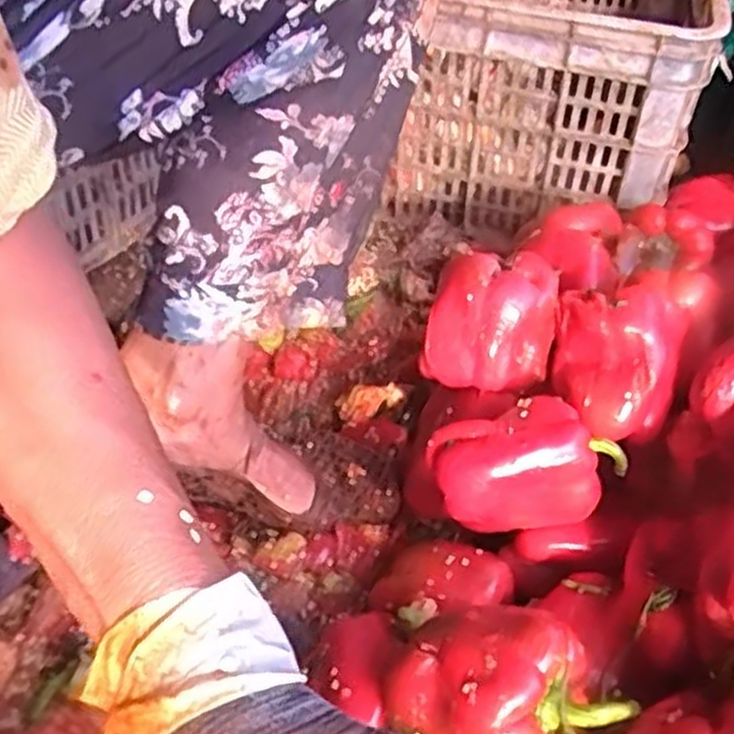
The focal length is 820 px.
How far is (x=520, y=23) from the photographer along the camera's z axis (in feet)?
2.528

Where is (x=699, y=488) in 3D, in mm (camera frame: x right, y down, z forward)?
(223, 82, 522)

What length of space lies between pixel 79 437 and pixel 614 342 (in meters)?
0.354

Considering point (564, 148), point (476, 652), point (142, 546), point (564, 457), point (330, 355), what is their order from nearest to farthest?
point (142, 546) → point (476, 652) → point (564, 457) → point (330, 355) → point (564, 148)

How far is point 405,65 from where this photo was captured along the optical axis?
490 mm

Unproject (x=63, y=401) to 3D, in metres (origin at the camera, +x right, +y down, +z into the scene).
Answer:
(-0.100, 0.012, 0.285)

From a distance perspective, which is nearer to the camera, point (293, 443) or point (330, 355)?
point (293, 443)

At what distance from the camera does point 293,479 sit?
574mm

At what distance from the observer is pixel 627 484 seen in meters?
0.566

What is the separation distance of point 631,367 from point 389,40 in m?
0.246

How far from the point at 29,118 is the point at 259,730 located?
0.655 ft

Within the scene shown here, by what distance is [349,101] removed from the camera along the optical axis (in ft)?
1.525

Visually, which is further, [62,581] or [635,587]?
[635,587]

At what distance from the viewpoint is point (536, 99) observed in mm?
820

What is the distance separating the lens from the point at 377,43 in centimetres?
45.5

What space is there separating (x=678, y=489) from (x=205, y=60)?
39.4cm

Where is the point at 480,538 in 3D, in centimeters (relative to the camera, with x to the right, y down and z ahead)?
(8.0, 12.0, 55.6)

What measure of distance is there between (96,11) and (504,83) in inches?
20.21

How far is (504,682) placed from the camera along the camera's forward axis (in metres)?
0.378

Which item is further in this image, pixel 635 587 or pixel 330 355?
pixel 330 355

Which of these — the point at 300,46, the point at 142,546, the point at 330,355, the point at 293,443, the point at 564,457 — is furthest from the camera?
the point at 330,355

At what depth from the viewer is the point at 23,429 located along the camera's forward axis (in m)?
0.284

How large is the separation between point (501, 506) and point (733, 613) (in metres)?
0.161
